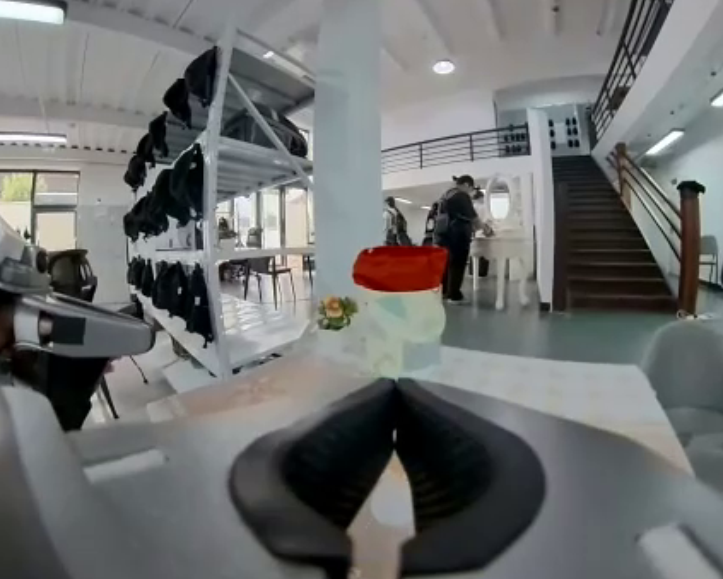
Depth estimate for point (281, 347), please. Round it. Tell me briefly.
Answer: Point (281, 347) has a depth from the camera of 4ft.
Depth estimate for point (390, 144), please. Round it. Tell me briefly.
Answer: Point (390, 144) has a depth from the camera of 20ft.
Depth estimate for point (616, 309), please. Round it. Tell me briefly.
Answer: Point (616, 309) has a depth from the camera of 6ft.
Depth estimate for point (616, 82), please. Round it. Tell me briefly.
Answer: Point (616, 82) has a depth from the camera of 7ft.
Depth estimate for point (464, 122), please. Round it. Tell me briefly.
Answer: Point (464, 122) has a depth from the camera of 17ft.
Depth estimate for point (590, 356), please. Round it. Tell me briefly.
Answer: Point (590, 356) has a depth from the camera of 4ft.
